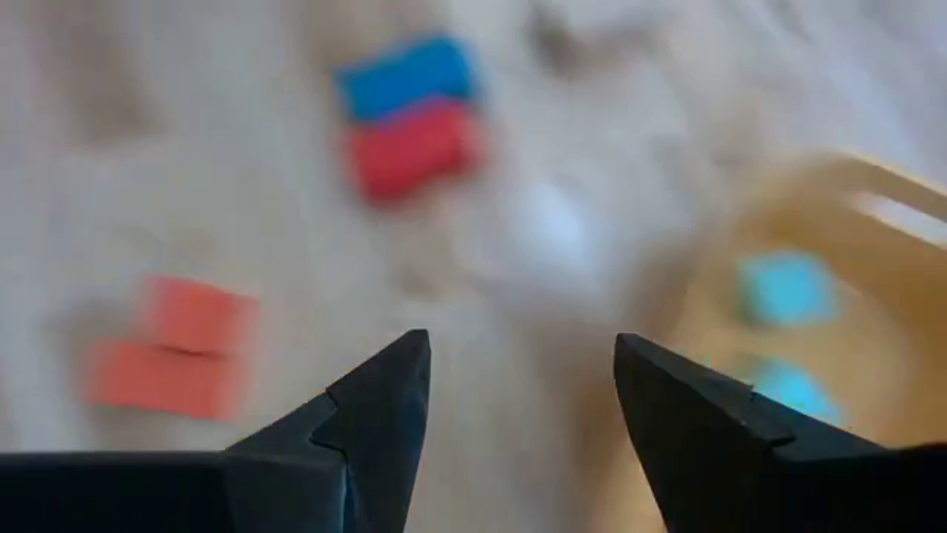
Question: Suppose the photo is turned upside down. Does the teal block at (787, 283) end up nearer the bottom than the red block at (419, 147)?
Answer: no

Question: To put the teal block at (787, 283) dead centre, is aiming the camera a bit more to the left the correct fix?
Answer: no

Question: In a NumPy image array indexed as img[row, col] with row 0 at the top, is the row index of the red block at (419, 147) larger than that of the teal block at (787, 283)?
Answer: no

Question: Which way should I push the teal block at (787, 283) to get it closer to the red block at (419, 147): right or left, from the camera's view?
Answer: left

